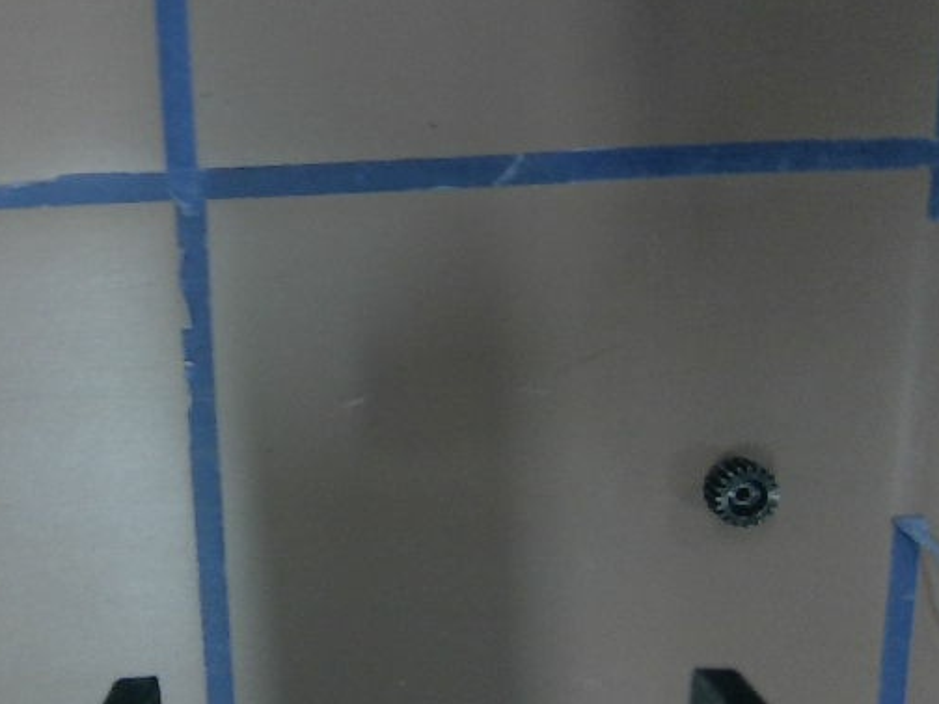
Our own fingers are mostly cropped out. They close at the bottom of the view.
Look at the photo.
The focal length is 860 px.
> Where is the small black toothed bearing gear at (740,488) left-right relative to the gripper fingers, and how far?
right: 11.7 centimeters
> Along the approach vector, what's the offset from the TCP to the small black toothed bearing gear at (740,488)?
~13.4 centimeters
